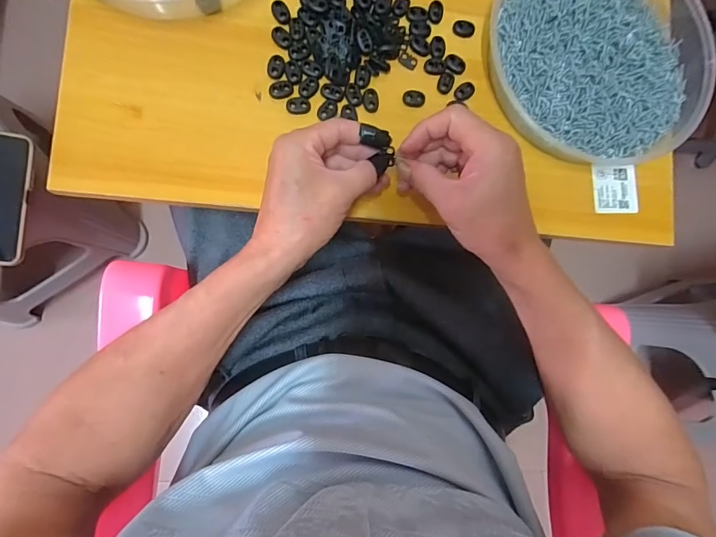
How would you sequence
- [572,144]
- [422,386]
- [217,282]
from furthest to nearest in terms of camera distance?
[572,144]
[422,386]
[217,282]

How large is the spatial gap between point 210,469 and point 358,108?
326 millimetres

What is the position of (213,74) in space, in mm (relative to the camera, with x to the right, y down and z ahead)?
(-133, -176, 365)

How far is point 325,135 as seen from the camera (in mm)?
303

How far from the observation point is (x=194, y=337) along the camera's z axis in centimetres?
27.9

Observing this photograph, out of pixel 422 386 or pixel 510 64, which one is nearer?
pixel 422 386

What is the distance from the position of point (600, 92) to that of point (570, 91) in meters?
0.04

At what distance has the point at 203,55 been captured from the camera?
365mm

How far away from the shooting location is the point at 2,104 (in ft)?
1.89

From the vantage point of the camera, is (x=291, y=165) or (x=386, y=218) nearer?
(x=291, y=165)

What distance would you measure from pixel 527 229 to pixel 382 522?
0.752ft

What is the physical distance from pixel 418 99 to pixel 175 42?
0.746ft

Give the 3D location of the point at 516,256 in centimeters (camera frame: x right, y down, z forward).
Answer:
(11.9, -0.9, 30.6)

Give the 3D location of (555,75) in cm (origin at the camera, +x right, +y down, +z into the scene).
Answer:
(19.1, -18.6, 40.3)

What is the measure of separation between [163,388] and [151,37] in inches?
11.95

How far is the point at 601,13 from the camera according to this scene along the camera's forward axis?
1.383ft

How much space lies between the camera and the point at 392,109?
0.39m

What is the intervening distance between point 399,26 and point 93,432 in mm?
431

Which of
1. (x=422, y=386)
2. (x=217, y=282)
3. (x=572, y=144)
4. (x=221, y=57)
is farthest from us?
(x=572, y=144)

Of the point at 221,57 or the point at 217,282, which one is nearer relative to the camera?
the point at 217,282

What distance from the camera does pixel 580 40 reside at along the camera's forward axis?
41.6cm

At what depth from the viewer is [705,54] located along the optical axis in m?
0.41

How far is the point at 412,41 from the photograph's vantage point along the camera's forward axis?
0.40 metres
